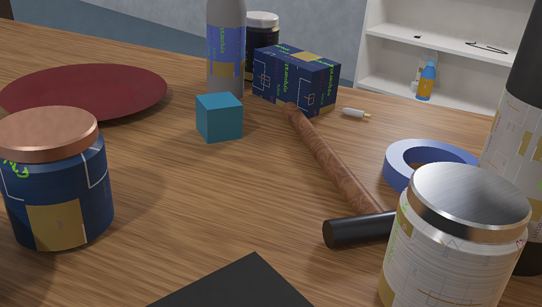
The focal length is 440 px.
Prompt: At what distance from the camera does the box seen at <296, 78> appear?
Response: 640 mm.

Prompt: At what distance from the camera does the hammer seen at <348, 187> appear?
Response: 462 mm.

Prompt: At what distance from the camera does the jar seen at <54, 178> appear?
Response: 343 mm.

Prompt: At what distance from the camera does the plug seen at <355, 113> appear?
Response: 663 mm.

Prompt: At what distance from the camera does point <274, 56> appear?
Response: 662 mm.

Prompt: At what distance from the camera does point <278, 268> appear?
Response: 384 mm.

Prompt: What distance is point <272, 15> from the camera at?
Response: 743 mm.

